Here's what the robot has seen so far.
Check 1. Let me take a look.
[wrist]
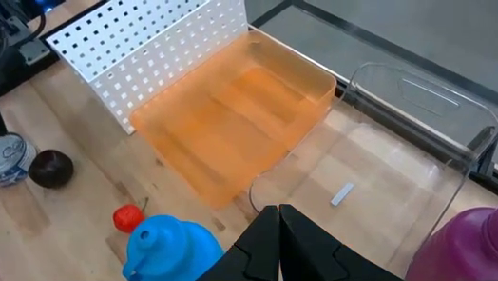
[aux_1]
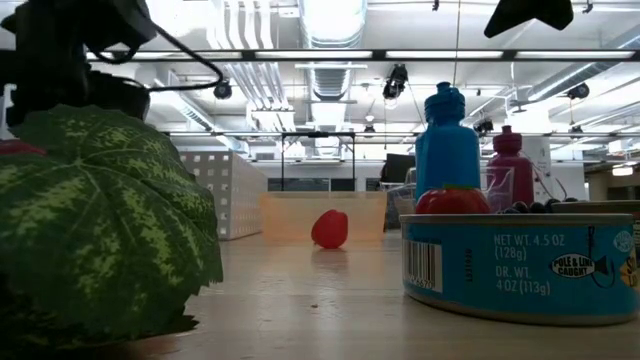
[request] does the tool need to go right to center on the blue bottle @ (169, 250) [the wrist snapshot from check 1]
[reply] No
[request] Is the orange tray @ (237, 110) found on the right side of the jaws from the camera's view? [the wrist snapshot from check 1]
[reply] No
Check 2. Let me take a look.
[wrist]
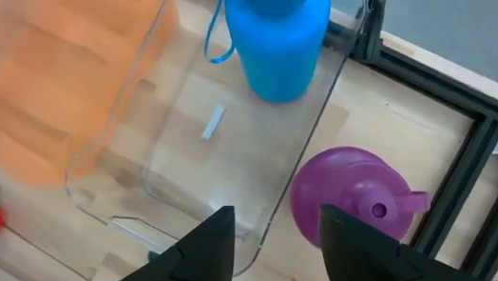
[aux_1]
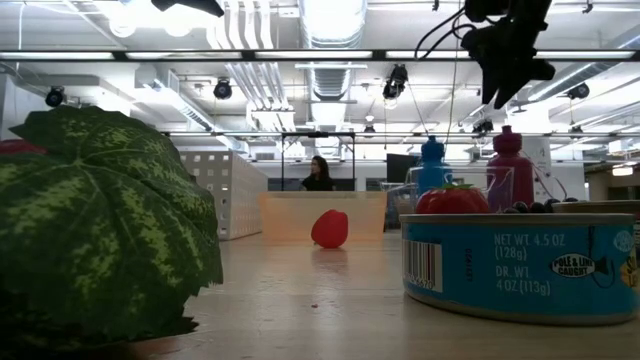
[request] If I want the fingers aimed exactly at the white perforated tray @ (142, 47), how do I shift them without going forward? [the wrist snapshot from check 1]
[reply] Left by 6.6 in, up by 2.5 in
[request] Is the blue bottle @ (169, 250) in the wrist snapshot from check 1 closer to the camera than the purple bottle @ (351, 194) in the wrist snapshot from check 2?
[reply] No
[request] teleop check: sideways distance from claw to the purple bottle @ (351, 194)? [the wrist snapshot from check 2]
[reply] Right by 1.4 in
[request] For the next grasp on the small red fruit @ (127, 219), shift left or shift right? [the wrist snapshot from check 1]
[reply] Left
